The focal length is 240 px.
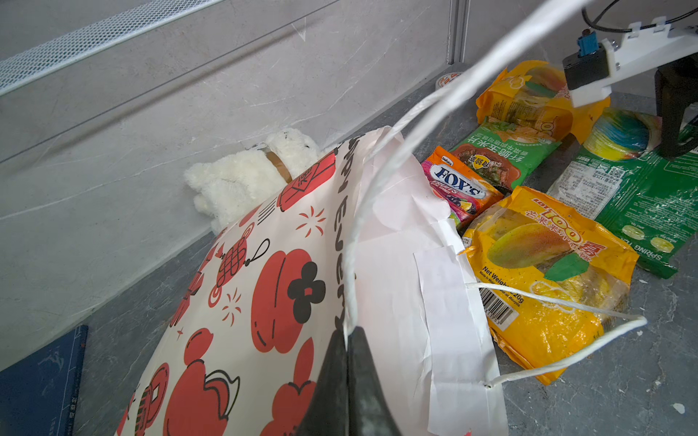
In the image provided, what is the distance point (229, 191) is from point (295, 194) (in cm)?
21.5

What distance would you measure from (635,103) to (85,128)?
87.9 cm

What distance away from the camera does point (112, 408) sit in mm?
307

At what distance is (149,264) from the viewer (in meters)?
0.445

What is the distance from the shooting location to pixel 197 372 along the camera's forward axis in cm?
15.6

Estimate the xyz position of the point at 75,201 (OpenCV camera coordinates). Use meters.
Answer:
(-0.401, -0.006, 0.356)

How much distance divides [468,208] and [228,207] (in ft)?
1.118

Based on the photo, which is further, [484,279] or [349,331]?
[484,279]

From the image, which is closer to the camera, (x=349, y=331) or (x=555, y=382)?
(x=349, y=331)

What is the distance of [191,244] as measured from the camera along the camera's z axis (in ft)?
1.496

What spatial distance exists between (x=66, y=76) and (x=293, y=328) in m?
0.419

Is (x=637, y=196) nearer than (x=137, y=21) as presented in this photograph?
No

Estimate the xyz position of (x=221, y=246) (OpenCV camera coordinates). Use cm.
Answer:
(-11.6, 3.4, 22.2)

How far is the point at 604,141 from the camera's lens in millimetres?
340

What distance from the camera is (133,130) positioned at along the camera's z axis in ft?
1.179

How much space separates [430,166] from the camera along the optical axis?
1.368 ft

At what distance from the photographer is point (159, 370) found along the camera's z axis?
0.618ft

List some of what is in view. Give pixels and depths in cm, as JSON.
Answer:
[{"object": "bag", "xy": [272, 263], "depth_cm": 16.0}]
